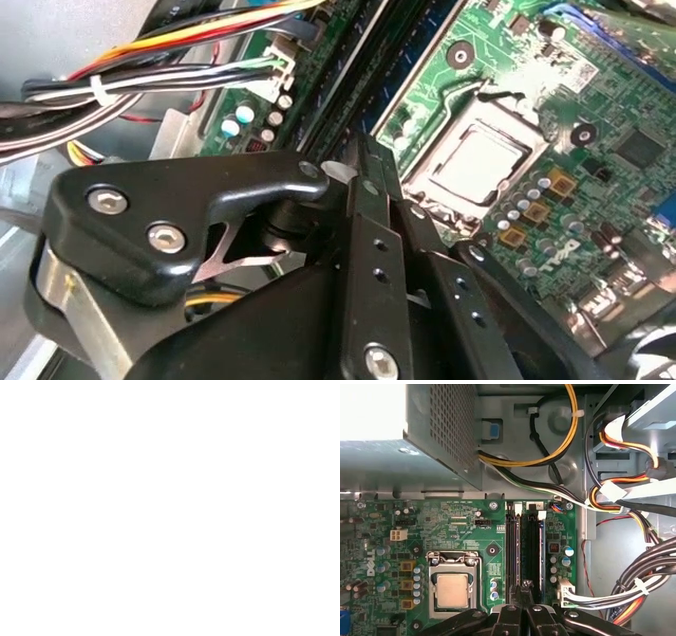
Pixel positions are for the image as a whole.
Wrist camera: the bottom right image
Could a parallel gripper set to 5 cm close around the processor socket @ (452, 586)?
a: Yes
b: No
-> a: Yes
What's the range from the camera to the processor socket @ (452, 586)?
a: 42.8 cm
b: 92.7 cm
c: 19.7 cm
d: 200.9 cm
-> c: 19.7 cm
